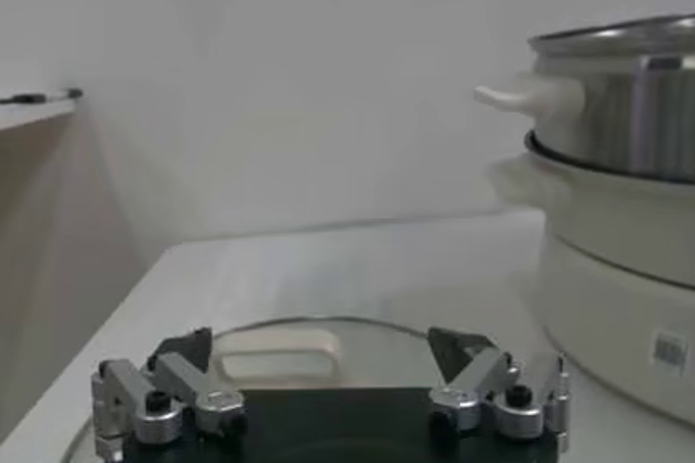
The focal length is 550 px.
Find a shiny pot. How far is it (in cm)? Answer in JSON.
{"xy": [664, 98], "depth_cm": 26.6}
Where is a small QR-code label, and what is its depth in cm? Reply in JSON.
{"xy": [669, 357], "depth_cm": 29.4}
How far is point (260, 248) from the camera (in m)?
0.68
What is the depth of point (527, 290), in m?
0.48
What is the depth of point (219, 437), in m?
0.15
